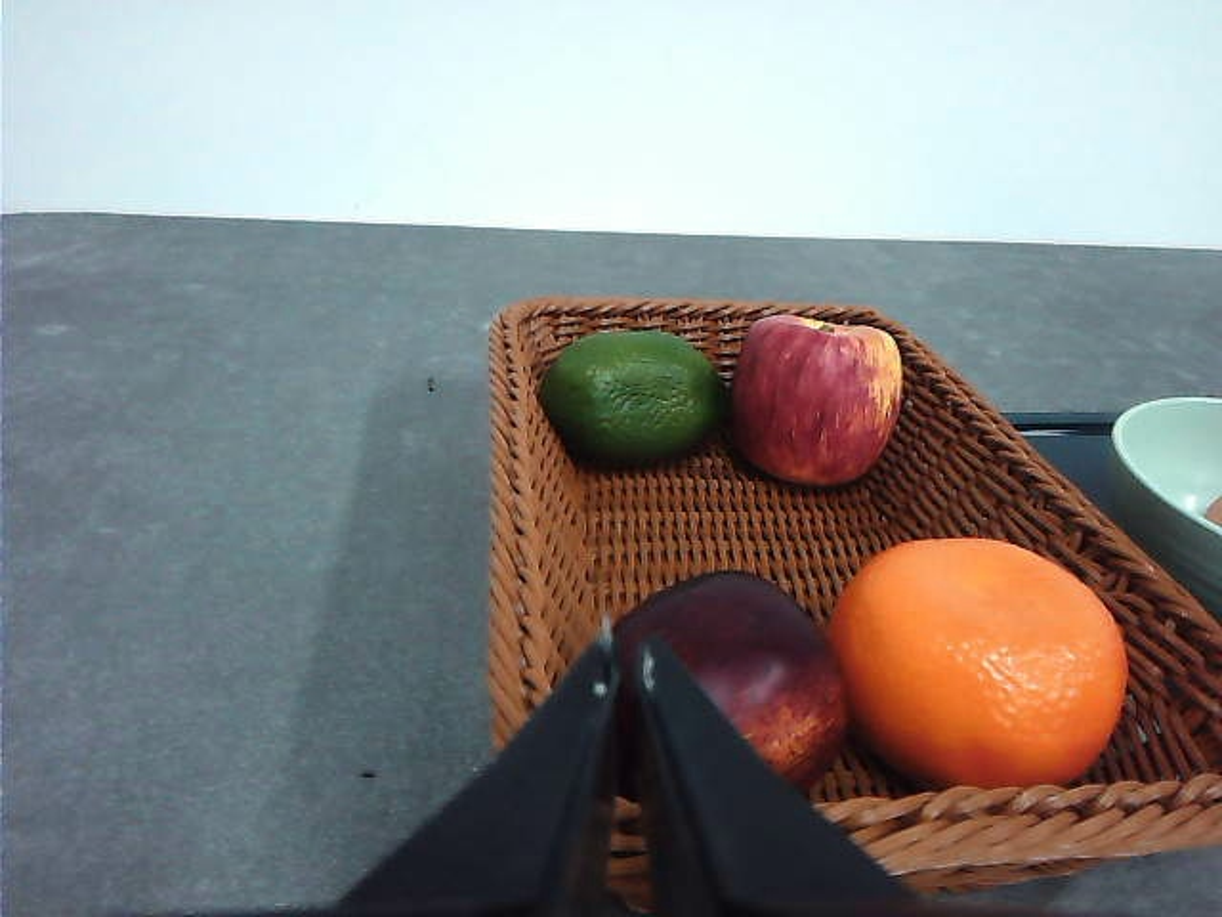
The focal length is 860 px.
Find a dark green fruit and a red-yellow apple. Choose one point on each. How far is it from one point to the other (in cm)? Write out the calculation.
Dark green fruit: at (631, 396), depth ~ 35.5 cm
Red-yellow apple: at (820, 396), depth ~ 34.4 cm
Offset across the image ~ 7.5 cm
Depth offset = 35.5 - 34.4 = 1.1 cm
Distance = sqrt(offset across the image**2 + depth offset**2) = sqrt(7.5**2 + 1.1**2) = 7.6 cm
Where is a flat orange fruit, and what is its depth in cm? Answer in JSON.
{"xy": [978, 661], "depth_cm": 21.7}
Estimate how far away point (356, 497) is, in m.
0.371
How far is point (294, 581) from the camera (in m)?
0.322
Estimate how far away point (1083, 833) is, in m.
0.180
